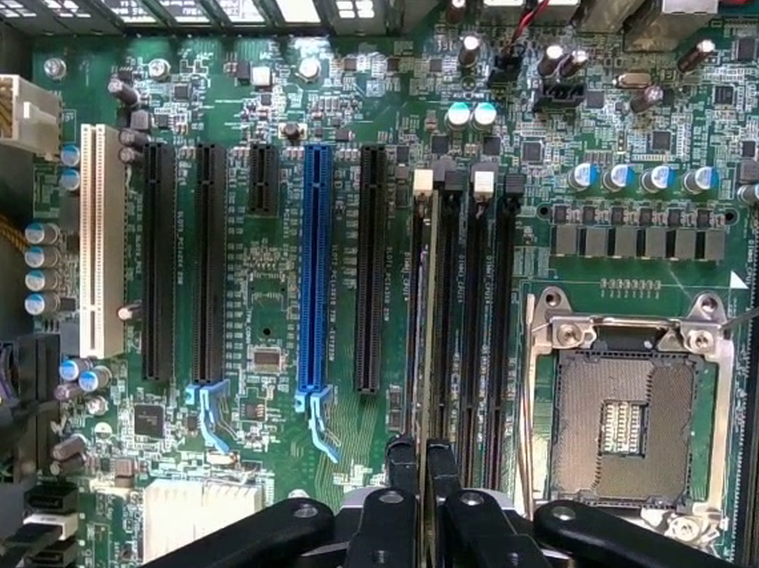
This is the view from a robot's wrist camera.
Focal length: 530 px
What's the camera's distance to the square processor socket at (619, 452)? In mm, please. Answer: Looks like 195 mm.
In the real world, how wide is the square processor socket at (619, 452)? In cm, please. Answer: Maybe 4.9 cm.
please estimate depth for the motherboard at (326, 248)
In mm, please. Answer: About 195 mm from the camera.
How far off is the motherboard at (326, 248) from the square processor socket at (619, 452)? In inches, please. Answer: It's about 5.3 in.
